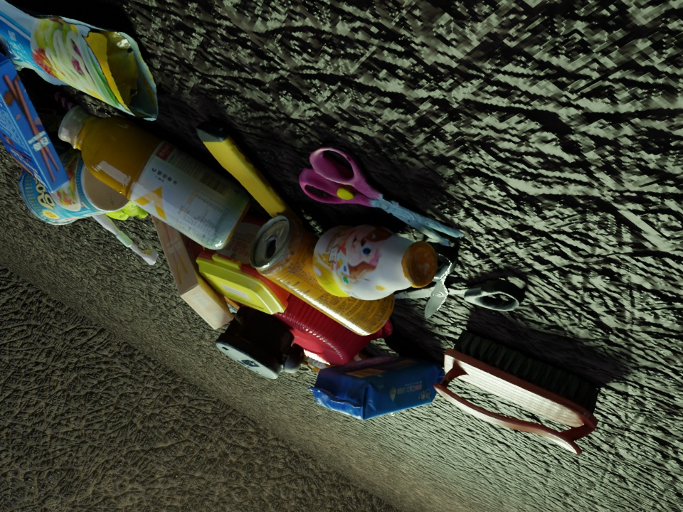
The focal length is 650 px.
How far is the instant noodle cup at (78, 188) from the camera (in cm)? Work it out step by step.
Opposite edges: (18, 180), (128, 203)
Actual span: about 12.7 cm
Span in the image = sqrt((128 - 18)^2 + (203 - 180)^2) = 112 px
Depth = focal length * actual span / span in the image = 650 * 12.7 / 112 = 73.7 cm
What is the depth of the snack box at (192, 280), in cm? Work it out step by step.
Opposite edges: (166, 224), (217, 329)
Actual span: about 13.2 cm
Span in the image = sqrt((217 - 166)^2 + (329 - 224)^2) = 117 px
Depth = focal length * actual span / span in the image = 650 * 13.2 / 117 = 73.3 cm
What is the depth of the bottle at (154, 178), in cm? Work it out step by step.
Opposite edges: (63, 117), (238, 224)
Actual span: about 19.5 cm
Span in the image = sqrt((238 - 63)^2 + (224 - 117)^2) = 205 px
Depth = focal length * actual span / span in the image = 650 * 19.5 / 205 = 61.8 cm
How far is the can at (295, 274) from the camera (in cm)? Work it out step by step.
Opposite edges: (258, 231), (382, 327)
Actual span: about 14.9 cm
Span in the image = sqrt((382 - 258)^2 + (327 - 231)^2) = 157 px
Depth = focal length * actual span / span in the image = 650 * 14.9 / 157 = 61.7 cm
